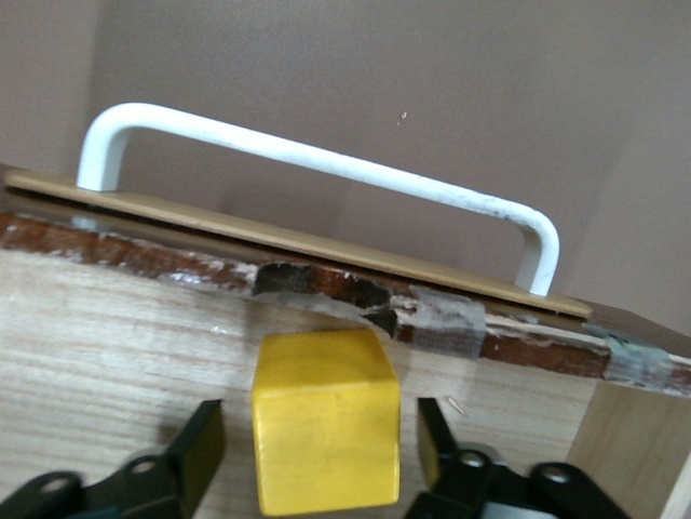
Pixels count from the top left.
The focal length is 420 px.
Give the depth of the yellow block at 326,421 relative to the camera. No need to be exact.
Answer:
14 cm
Between point 129,48 and point 611,112, what's closest to the camera?
Answer:
point 129,48
Which lies at a shorter distance from the camera: point 166,301 or point 674,295?
Answer:
point 166,301
